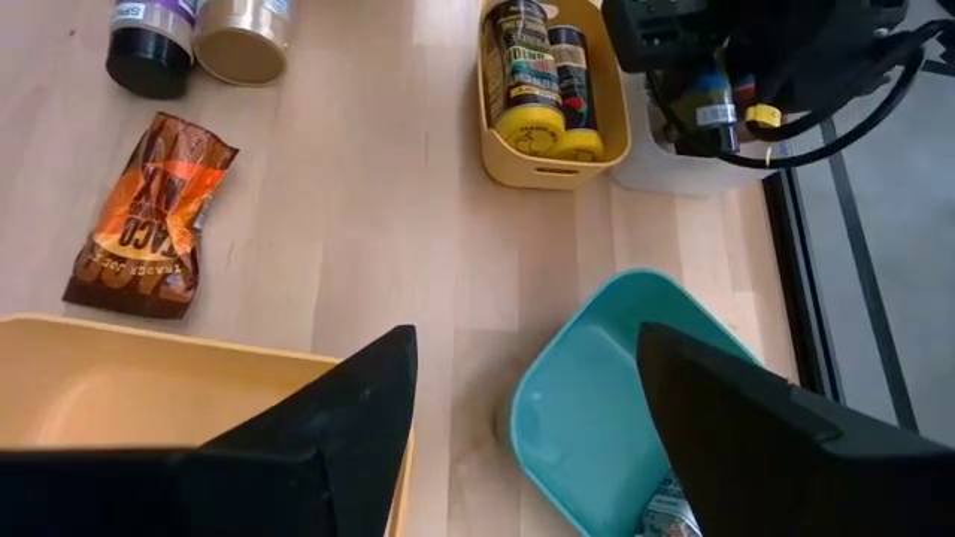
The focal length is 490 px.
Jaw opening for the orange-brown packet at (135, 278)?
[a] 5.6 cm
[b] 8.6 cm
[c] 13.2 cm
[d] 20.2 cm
a

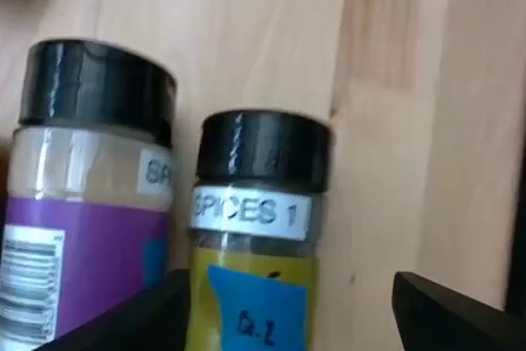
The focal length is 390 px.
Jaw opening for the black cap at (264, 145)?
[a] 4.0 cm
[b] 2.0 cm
b

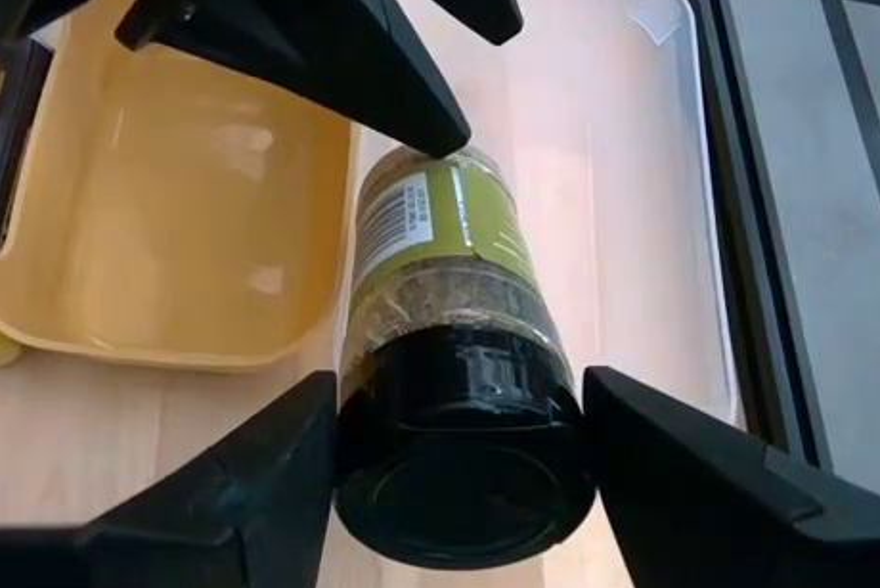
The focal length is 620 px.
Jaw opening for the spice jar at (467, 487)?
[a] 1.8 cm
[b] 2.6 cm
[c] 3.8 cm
c

